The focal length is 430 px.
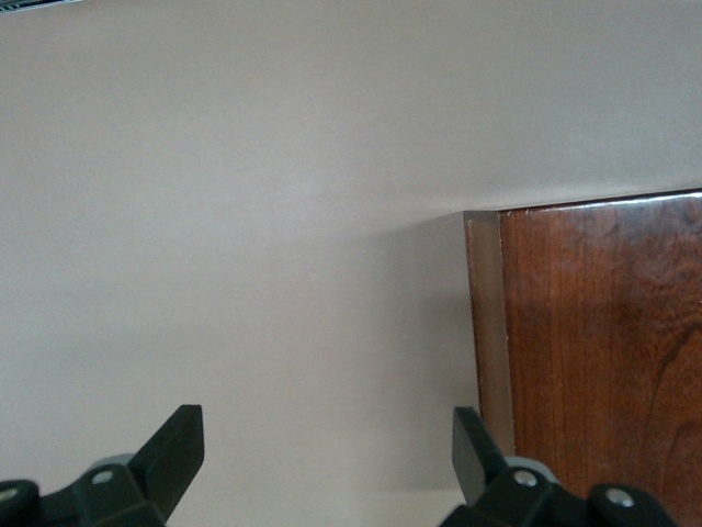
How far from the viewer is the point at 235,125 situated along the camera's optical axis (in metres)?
0.600

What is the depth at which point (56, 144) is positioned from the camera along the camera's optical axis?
0.635m

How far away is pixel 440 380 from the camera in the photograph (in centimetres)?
61.1

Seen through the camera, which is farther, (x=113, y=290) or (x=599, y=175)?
(x=113, y=290)

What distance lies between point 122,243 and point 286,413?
36.0 cm

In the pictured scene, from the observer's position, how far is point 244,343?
63.9 cm

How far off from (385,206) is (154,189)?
34.3cm

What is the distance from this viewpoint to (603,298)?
1.206 feet

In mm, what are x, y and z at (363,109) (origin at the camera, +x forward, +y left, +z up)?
(577, -12, 216)

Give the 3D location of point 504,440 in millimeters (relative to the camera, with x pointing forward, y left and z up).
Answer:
(450, -159, -184)

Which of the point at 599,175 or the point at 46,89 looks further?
the point at 46,89

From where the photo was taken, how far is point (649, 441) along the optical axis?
379 mm

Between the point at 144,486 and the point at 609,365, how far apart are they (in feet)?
1.268

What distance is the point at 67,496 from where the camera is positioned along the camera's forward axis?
10.4cm

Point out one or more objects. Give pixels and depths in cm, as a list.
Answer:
- box (603,351): 37.3 cm

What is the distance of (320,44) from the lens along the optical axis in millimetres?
574

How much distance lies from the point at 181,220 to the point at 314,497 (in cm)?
47.1

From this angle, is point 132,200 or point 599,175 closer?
point 599,175
